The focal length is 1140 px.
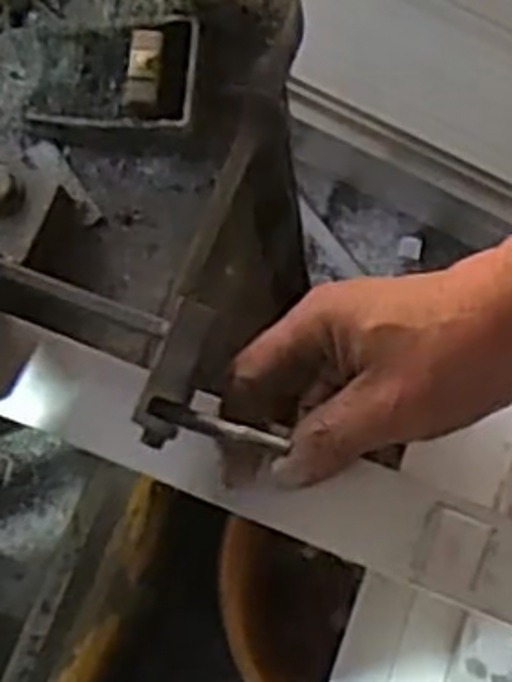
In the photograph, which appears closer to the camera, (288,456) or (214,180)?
(288,456)

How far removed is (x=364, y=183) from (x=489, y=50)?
214 millimetres

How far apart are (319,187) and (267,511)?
86.5cm

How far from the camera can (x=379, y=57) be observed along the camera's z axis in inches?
41.18

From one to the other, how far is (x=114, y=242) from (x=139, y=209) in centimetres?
2.0

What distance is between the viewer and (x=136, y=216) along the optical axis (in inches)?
21.82

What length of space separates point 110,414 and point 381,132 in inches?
25.74

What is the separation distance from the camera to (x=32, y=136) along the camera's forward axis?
0.56 meters

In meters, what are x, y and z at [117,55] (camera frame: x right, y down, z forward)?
(-0.066, -0.139, 0.562)

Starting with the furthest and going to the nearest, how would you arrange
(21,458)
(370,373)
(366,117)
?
(366,117), (21,458), (370,373)

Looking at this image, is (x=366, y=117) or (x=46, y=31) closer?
(x=46, y=31)

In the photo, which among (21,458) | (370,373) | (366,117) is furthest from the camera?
(366,117)

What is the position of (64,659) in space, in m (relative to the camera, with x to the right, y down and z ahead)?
(-0.130, 0.218, 0.795)

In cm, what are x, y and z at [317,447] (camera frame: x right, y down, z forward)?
(2.4, 4.1, 44.2)

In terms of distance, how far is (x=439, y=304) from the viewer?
1.388ft

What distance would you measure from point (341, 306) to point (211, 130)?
0.16 meters

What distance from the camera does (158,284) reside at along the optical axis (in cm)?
54.4

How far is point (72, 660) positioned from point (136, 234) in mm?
374

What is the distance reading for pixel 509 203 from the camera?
1063 millimetres

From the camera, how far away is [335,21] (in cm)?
104.7

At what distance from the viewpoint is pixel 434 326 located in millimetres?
417

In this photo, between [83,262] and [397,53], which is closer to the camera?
[83,262]

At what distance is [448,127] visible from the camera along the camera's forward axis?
1032mm
